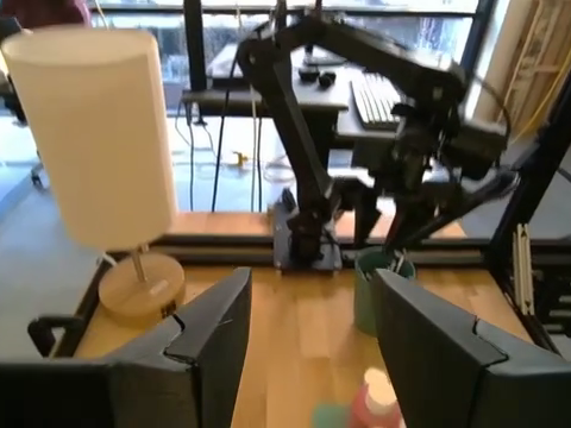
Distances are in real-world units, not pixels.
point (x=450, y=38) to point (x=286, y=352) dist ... 339.2cm
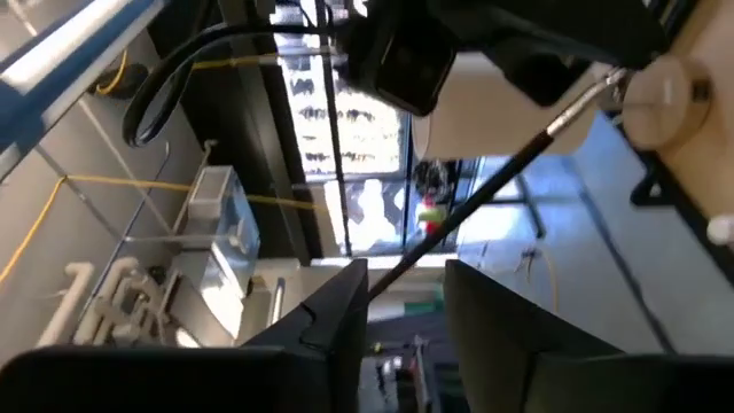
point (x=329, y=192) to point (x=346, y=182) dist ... 25.4cm
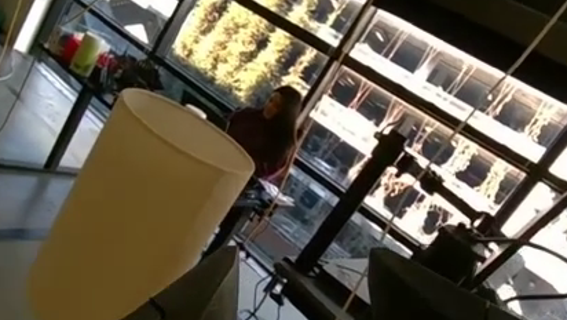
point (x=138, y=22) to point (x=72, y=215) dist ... 422.4cm
